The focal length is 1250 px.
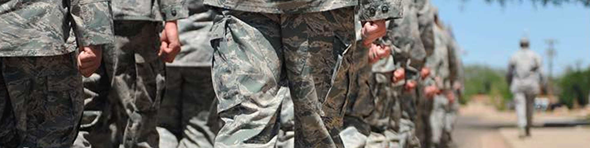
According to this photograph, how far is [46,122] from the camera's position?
17.2 feet

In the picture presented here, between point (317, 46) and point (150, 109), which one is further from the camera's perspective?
point (150, 109)

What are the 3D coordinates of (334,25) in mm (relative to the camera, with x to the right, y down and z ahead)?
(162, -197, 5066)

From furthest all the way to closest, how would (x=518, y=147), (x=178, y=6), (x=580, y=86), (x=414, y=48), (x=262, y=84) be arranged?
(x=580, y=86), (x=518, y=147), (x=414, y=48), (x=178, y=6), (x=262, y=84)

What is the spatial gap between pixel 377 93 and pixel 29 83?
2.96 m

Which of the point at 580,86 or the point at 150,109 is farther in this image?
the point at 580,86

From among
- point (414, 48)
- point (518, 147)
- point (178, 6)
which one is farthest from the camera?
point (518, 147)

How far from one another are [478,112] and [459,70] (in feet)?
81.4

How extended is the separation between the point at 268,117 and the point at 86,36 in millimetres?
955

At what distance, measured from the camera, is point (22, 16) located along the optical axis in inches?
201

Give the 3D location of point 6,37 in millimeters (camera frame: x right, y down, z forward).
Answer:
(-1165, -146, 5043)

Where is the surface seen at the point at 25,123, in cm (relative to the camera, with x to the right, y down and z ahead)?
(-112, 20, 520)

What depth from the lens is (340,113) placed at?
17.4 ft

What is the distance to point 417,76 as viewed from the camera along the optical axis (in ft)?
30.7

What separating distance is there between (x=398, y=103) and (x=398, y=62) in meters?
0.40

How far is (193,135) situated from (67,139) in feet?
6.35

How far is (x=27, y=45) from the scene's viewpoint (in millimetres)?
5066

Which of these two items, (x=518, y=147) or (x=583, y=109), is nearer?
(x=518, y=147)

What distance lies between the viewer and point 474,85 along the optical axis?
73.6m

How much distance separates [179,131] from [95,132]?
959mm

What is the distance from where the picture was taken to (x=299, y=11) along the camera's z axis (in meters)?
4.92

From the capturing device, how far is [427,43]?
9.98m

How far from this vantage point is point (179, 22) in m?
7.14
